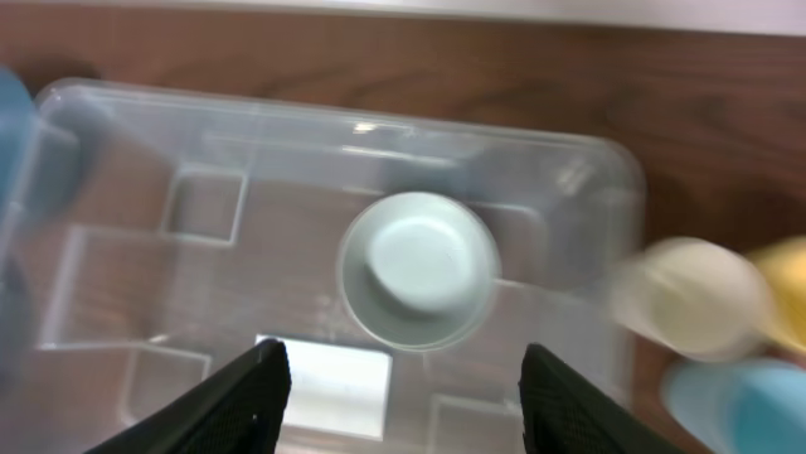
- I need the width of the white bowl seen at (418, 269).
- 13.5 cm.
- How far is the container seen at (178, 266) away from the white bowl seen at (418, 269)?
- 22.6 cm.
